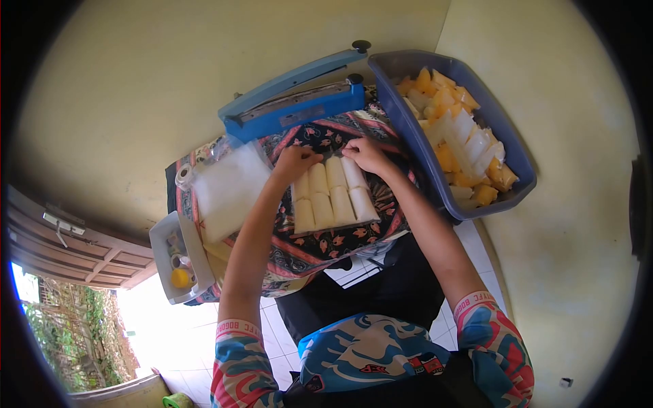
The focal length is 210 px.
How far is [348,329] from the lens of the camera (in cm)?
39.4

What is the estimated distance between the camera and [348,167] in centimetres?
48.1

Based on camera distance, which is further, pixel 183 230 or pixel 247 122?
pixel 247 122

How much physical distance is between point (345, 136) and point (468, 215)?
371 mm

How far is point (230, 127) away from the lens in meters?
0.476

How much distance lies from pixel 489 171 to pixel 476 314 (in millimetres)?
417

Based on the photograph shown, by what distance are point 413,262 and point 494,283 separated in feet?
1.704

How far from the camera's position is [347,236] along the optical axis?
459 millimetres

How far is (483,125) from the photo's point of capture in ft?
1.581

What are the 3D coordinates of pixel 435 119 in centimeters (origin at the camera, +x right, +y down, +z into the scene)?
(29.8, -24.0, 48.6)

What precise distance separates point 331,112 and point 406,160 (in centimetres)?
24.6

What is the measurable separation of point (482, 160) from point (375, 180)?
28.9cm

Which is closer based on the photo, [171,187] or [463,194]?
[463,194]

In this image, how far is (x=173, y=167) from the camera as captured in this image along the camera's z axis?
552 millimetres

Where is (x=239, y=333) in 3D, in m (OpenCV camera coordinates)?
(-0.130, 0.187, 0.246)

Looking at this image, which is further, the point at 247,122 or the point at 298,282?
the point at 298,282

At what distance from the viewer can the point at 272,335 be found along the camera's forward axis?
1010mm

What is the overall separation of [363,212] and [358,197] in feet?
0.115

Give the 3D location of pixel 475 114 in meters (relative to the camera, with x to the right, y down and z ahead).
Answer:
(0.478, -0.297, 0.500)

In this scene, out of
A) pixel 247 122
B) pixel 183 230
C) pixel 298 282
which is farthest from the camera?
pixel 298 282

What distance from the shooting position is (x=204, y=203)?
492 millimetres

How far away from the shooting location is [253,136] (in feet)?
1.732

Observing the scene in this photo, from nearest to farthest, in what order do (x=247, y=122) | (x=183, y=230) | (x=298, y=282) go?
(x=183, y=230)
(x=247, y=122)
(x=298, y=282)
